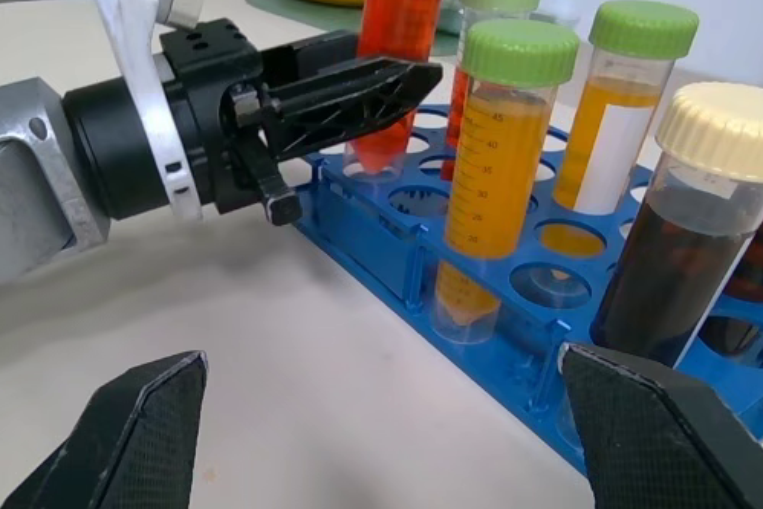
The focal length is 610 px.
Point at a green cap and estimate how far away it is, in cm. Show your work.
Location: (633, 28)
Edges: (594, 22), (693, 36)
Span in pixels = sqrt((693 - 594)**2 + (36 - 22)**2) = 100 px
Real span ~ 3.6 cm
Depth = focal length * real span / span in pixels = 610 * 3.6 / 100 = 22.0 cm
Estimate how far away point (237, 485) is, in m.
0.192
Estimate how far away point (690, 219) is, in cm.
16.0
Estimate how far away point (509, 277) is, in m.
0.222
